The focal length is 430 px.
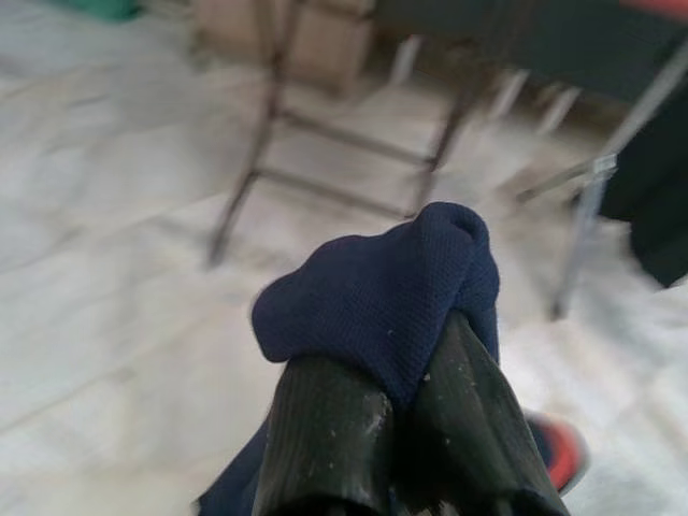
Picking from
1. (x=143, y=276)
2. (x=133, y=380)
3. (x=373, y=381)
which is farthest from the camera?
(x=143, y=276)

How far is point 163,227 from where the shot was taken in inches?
37.65

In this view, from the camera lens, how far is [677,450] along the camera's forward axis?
859 millimetres

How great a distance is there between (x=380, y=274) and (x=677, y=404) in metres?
1.16

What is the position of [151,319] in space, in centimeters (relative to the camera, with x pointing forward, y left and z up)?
(82.3, 36.7, -11.2)

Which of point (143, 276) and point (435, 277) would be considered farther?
point (143, 276)

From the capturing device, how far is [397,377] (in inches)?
2.37

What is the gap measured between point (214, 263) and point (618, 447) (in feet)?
2.95

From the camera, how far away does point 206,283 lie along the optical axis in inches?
35.01

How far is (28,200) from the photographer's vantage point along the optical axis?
3.060ft

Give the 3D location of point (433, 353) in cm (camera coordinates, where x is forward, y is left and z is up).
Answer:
(6.2, -1.3, -1.3)

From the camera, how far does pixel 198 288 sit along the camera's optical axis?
877 mm

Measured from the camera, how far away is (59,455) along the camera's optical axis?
0.66 metres

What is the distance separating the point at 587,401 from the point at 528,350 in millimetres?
149

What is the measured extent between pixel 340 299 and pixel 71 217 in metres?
1.04

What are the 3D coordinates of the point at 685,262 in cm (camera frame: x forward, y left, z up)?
(94.2, -76.1, -0.3)

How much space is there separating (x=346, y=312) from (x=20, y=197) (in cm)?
112.9

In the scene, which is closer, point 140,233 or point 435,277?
point 435,277

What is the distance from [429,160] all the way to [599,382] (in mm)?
601

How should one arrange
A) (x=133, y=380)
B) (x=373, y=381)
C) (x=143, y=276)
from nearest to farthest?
(x=373, y=381)
(x=133, y=380)
(x=143, y=276)

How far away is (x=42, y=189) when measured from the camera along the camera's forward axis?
0.96 metres

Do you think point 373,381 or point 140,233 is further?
point 140,233

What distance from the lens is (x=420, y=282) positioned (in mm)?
67
